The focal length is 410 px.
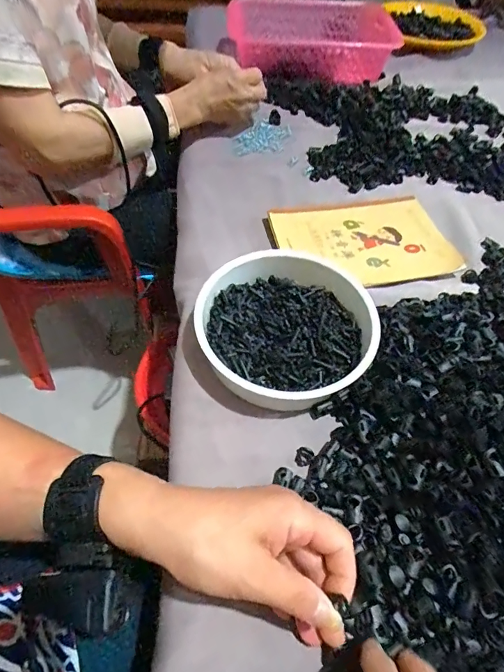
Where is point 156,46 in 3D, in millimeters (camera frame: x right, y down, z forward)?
(-154, -464, 653)

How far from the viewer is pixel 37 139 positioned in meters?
0.482

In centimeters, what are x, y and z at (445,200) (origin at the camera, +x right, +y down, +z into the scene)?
(27.7, -19.5, 58.2)

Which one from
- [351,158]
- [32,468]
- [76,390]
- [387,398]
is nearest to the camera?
[32,468]

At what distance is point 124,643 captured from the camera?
0.341 m

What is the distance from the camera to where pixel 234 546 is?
22.5 cm

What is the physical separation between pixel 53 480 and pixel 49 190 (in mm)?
485

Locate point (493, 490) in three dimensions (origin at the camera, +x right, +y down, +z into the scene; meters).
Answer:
(0.167, 0.107, 0.283)

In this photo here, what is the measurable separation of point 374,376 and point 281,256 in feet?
0.493

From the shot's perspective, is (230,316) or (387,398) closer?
(387,398)

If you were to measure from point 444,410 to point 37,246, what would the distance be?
0.639m

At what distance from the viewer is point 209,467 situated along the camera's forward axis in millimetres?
325

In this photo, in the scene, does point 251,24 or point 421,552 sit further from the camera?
point 251,24

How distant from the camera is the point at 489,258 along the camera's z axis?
498 millimetres

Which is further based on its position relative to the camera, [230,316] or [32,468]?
[230,316]

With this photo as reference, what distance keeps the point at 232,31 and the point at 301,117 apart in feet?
0.753

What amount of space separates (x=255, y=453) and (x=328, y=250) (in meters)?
0.271

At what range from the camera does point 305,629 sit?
0.261 m

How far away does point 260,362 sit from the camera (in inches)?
14.45

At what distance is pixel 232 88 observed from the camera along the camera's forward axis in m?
0.587

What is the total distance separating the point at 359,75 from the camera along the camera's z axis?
2.334 feet

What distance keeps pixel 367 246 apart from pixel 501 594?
0.368 meters

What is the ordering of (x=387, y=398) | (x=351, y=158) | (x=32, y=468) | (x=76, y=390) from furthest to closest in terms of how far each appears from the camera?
(x=76, y=390) → (x=351, y=158) → (x=387, y=398) → (x=32, y=468)
